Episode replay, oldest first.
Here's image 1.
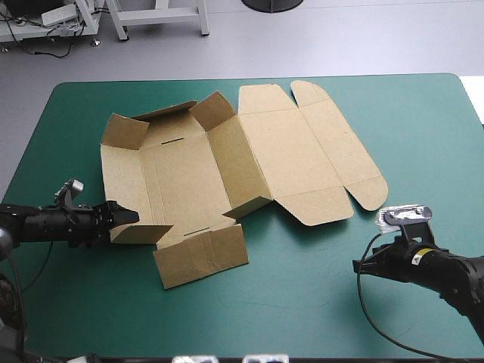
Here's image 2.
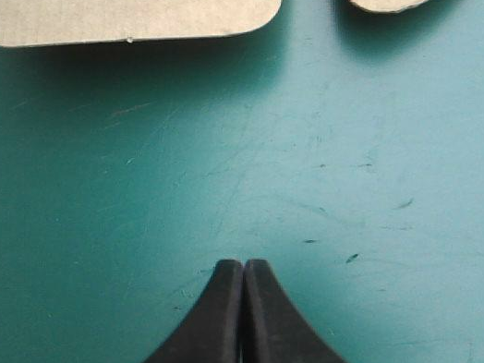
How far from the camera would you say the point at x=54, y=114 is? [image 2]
The point at x=54, y=114 lies at roughly 8.9 in from the camera.
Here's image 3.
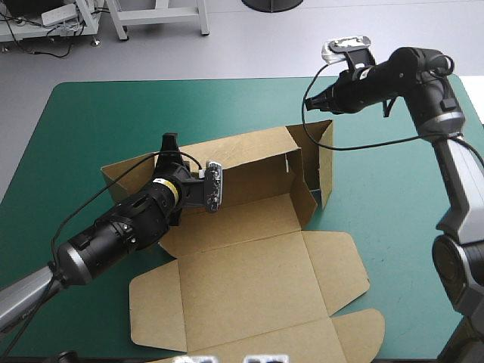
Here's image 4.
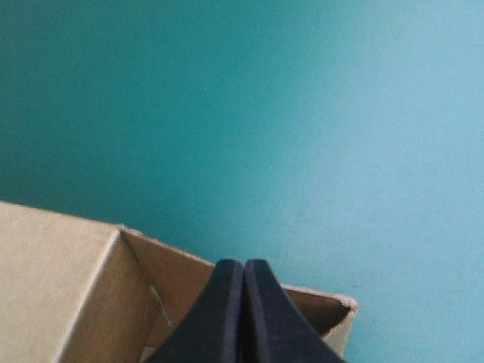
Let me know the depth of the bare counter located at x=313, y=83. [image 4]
The bare counter located at x=313, y=83 appears at a camera distance of 15.2 in.
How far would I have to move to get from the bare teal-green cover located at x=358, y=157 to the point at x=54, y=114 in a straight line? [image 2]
distance from the bare teal-green cover located at x=358, y=157 to the point at x=54, y=114 is roughly 5.8 in
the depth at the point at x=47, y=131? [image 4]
From the lens, the point at x=47, y=131 is about 16.5 in away.
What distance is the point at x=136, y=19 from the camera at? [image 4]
The camera sees the point at x=136, y=19 at a depth of 17.1 in.
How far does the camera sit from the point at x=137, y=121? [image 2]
The point at x=137, y=121 is at a depth of 8.6 in.
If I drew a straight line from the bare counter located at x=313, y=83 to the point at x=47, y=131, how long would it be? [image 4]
The segment joining the bare counter located at x=313, y=83 and the point at x=47, y=131 has a length of 9.6 in.
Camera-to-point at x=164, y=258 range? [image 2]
Seen from the camera, the point at x=164, y=258 lies at a depth of 8.1 in.
